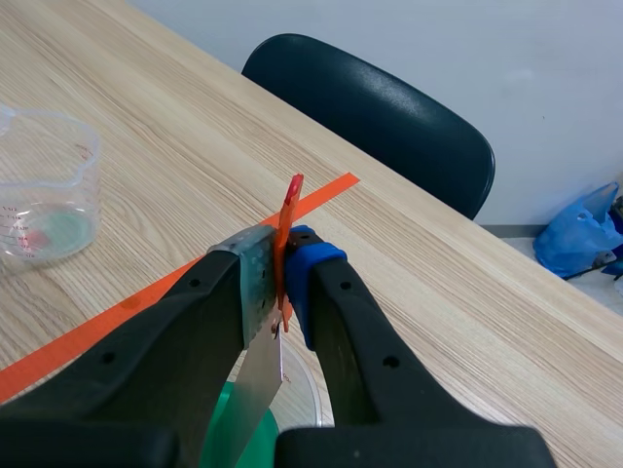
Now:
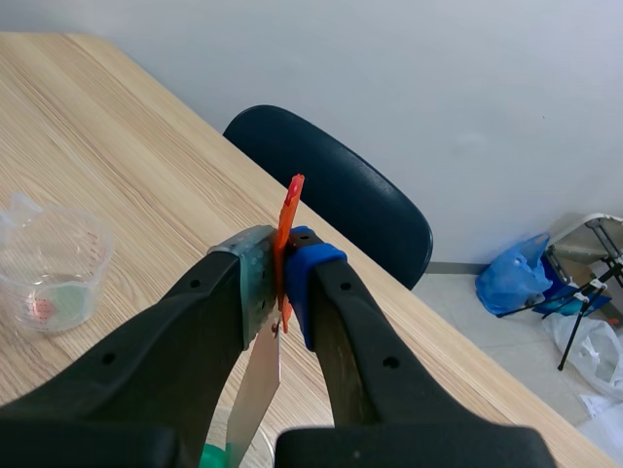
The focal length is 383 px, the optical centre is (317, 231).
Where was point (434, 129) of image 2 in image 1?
[477, 67]
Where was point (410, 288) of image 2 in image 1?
[471, 217]
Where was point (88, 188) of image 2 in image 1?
[90, 123]
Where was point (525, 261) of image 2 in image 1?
[590, 216]
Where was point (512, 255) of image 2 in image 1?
[575, 211]
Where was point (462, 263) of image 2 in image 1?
[518, 225]
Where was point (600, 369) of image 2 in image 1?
out of view
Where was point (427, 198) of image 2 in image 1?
hidden
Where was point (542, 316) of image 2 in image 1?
[614, 277]
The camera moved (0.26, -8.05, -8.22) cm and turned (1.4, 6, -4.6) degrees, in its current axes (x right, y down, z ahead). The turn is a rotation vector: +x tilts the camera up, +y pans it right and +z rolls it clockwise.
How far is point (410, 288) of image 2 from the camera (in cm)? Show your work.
In image 1: (471, 217)
Lens distortion: small
Without the rotation = (471, 217) rotated by (-1.4, -6, 4.6) degrees = (426, 237)
Disparity in y = 237 − 288 = -51 px
Pixels from centre = 237 − 231 = 6 px
Depth = (focal length × move down − pixels from centre × move ahead) / disparity = (383 × (-8.05) − 6 × (-8.22)) / (-51) = (-3083.15 − (-49.32)) / (-51) = -3033.83 / (-51) = 59.5 cm
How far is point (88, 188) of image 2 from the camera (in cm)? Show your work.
In image 1: (90, 123)
Lens distortion: small
Without the rotation = (90, 123) rotated by (-1.4, -6, 4.6) degrees = (44, 105)
Disparity in y = 105 − 188 = -83 px
Pixels from centre = 105 − 231 = -126 px
Depth = (focal length × move down − pixels from centre × move ahead) / disparity = (383 × (-8.05) − (-126) × (-8.22)) / (-83) = (-3083.15 − 1035.72) / (-83) = -4118.87 / (-83) = 49.6 cm
